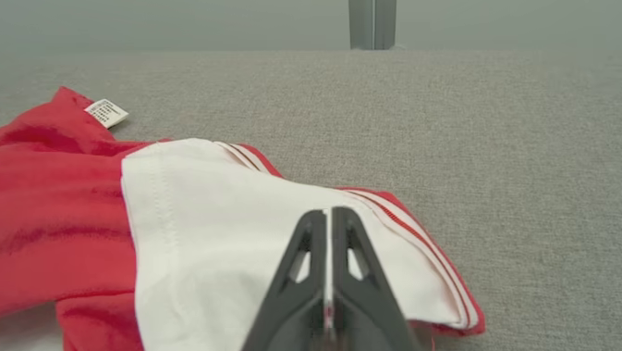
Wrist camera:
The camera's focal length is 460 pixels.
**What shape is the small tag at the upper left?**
The small tag is roughly rectangular.

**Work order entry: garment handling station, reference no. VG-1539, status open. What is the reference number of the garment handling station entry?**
The reference number is VG-1539.

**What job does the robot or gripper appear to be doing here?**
It seems to be handling a piece of cloth or clothing, perhaps to fold or pick it up.

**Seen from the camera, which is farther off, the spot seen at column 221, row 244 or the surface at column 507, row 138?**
The surface at column 507, row 138.

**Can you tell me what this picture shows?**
A dark two-fingered gripper is positioned over a red and white piece of fabric with striped trim, lying on a grey textured surface.

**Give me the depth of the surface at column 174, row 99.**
37.5cm.

